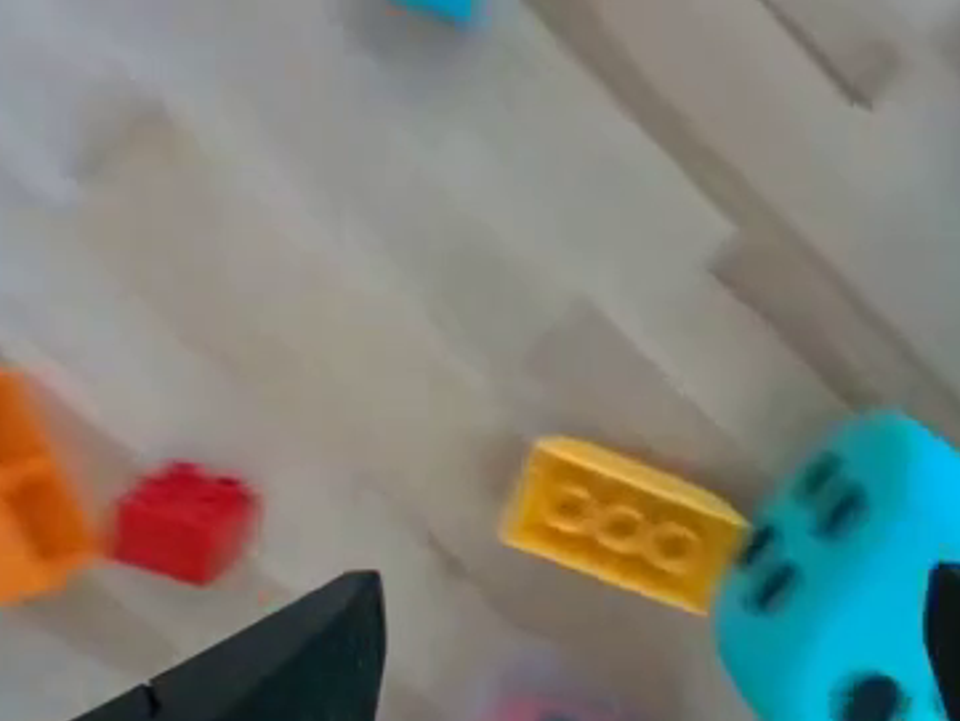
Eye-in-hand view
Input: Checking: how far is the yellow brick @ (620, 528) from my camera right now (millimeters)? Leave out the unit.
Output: 253
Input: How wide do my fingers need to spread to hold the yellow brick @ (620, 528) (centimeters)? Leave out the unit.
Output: 4
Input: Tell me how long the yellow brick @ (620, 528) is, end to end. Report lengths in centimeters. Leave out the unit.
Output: 7
